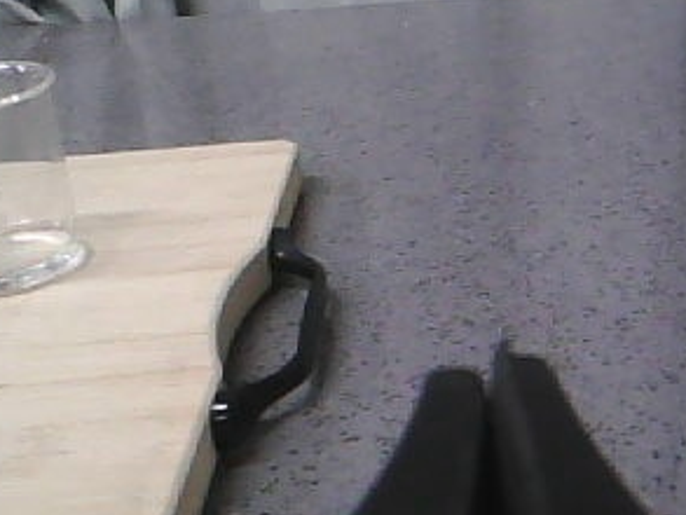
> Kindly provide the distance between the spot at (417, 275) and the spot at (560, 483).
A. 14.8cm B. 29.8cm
B
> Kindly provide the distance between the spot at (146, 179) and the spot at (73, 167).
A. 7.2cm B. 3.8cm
B
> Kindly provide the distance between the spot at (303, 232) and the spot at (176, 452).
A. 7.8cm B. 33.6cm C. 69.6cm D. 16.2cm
D
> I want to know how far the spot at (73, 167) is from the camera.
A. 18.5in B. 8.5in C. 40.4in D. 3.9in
A
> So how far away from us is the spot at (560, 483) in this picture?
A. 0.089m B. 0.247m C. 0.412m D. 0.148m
A
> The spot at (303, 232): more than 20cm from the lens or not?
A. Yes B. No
A
